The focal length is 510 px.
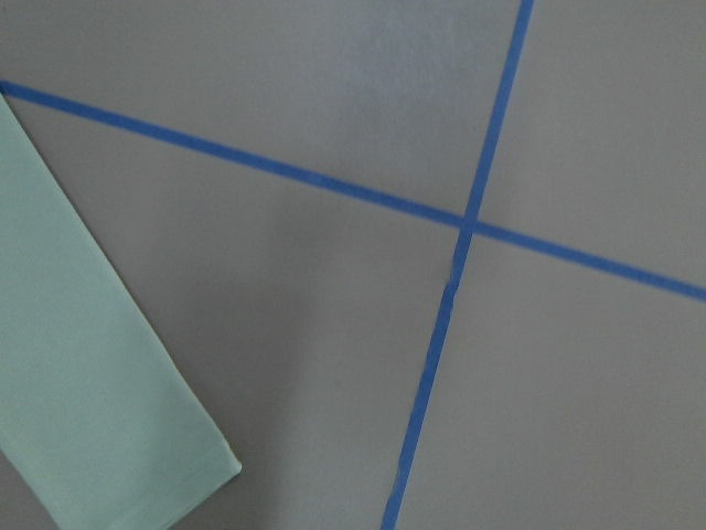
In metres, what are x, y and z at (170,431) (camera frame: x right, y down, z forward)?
(-0.129, 0.118, 0.359)

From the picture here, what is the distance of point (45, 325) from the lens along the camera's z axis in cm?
36.1

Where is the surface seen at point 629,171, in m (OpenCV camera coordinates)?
(0.212, -0.071, 0.392)

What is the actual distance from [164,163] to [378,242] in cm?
16.8

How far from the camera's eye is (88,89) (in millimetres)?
378

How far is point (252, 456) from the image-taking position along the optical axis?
1.185ft

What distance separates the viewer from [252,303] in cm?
37.0

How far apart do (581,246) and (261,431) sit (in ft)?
0.894

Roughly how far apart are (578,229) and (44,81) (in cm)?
41.5

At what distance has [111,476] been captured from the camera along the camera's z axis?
35.5 cm

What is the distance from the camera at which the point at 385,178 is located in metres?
0.383

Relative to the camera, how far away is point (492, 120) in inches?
15.38

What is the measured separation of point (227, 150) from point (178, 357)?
155 millimetres

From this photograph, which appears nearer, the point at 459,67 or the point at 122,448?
the point at 122,448

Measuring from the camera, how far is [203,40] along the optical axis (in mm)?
386

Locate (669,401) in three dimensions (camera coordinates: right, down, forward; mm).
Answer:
(234, 103, 378)

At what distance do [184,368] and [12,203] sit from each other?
17.3 cm

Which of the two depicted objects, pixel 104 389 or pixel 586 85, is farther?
pixel 586 85

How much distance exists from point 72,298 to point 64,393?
67mm

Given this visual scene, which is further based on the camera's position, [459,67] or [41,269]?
[459,67]

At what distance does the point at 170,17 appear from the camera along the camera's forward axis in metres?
0.386
